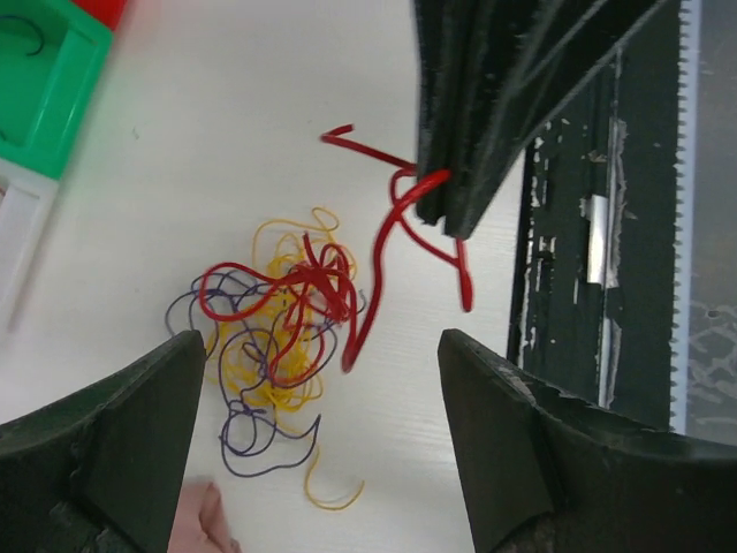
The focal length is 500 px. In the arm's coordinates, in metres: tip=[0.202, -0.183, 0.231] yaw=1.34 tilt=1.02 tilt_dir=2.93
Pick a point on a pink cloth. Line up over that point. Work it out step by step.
Pink cloth: pixel (205, 515)
Spot straight below the gripper: (333, 344)
Error right in the image ≈ -0.089 m
Error up in the image ≈ -0.117 m
Image right, in the arm's axes = (cos(yaw), sin(yaw)) = (cos(1.34), sin(1.34)) = (0.229, 0.973)
Image up, in the arm's axes = (-sin(yaw), cos(yaw)) = (-0.973, 0.229)
Move = error right × image right + error up × image up = -0.089 × (0.229, 0.973) + (-0.117) × (-0.973, 0.229) = (0.093, -0.113) m
Goal = tip + move = (0.202, -0.183) + (0.093, -0.113) = (0.295, -0.296) m
Length of the move = √(0.093² + (-0.113)²) = 0.146 m
Lined up already (within 0.02 m)? 0.146 ≥ 0.02, so no
